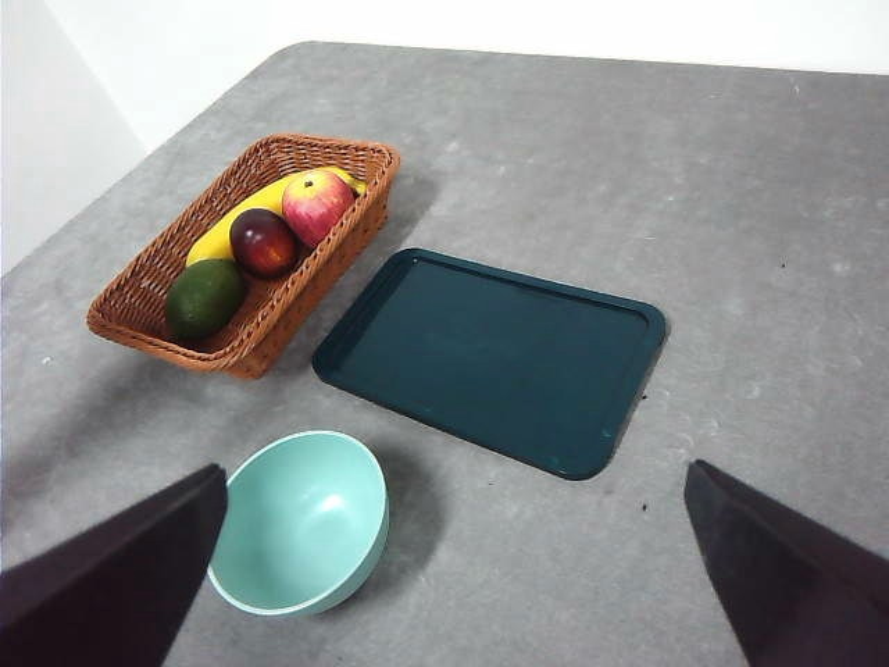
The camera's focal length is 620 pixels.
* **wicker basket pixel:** 146,285
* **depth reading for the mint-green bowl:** 44.4 cm
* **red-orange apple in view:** yes
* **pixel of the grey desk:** 750,209
